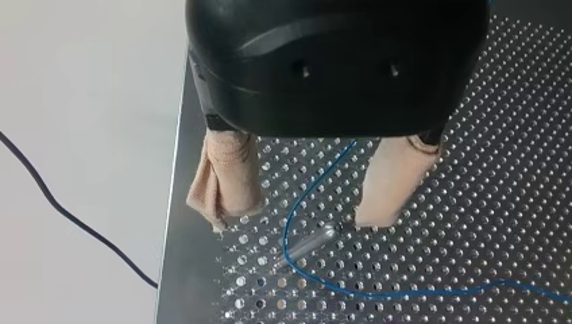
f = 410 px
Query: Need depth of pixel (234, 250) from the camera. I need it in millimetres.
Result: 398 mm
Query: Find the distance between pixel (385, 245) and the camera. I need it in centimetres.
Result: 43.7 cm
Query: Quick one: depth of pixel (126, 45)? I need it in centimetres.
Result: 44.6 cm
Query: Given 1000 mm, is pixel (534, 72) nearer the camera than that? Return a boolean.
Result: true
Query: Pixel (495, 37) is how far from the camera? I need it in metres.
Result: 0.584 m
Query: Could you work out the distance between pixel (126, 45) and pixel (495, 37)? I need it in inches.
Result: 19.4 in
